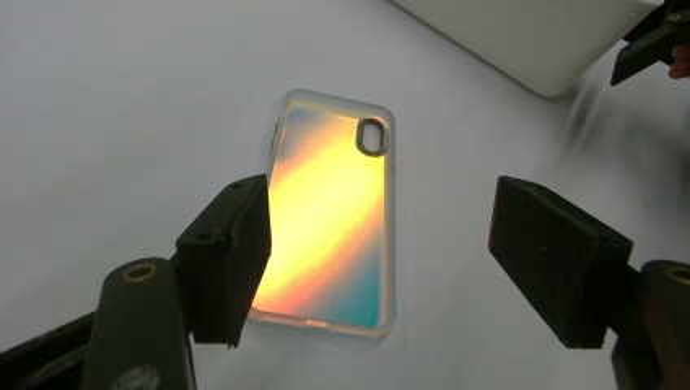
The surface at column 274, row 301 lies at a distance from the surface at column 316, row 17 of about 24 cm.
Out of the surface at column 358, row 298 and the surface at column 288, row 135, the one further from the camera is the surface at column 288, row 135.
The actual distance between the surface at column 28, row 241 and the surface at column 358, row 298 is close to 15 cm.
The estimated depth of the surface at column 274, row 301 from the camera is 17 cm.
